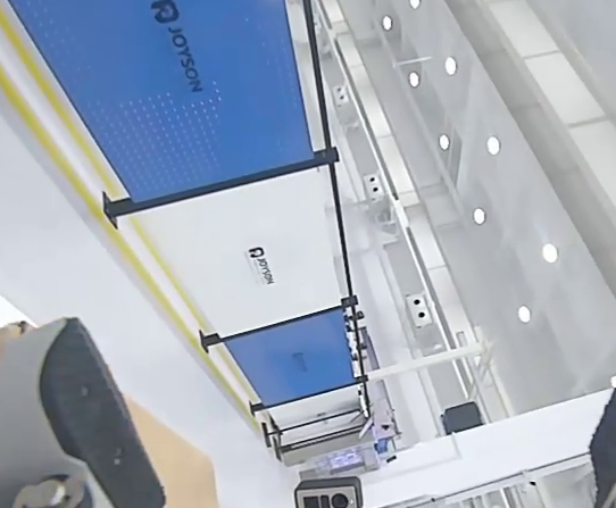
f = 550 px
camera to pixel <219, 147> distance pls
about 2.58 m
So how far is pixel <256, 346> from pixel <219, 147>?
about 1.71 m
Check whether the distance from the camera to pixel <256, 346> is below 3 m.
no
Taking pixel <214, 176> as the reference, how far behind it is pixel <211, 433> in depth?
about 0.74 m
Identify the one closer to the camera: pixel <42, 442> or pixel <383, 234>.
pixel <42, 442>
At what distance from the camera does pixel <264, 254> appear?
about 3.16 m
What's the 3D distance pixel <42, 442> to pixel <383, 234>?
about 7.96 m
